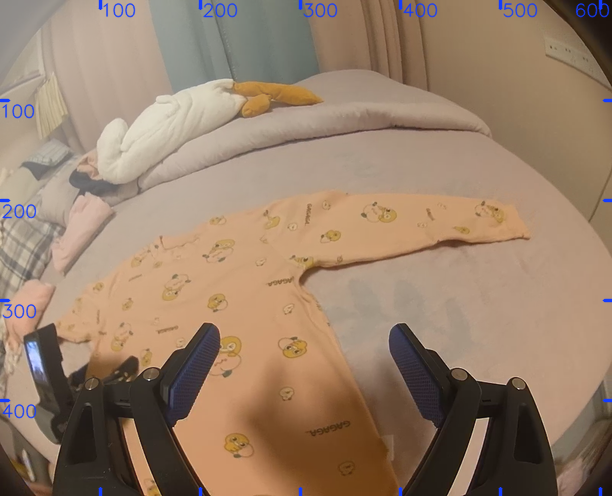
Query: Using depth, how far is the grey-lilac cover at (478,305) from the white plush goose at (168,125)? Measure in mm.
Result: 776 millimeters
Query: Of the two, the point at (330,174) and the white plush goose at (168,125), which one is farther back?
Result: The white plush goose at (168,125)
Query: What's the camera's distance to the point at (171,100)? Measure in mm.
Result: 500 millimeters
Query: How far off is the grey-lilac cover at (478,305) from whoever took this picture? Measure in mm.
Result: 197 millimeters
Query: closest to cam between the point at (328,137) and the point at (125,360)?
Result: The point at (125,360)
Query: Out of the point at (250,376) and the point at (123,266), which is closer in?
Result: The point at (250,376)
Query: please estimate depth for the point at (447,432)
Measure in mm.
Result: 45 millimeters
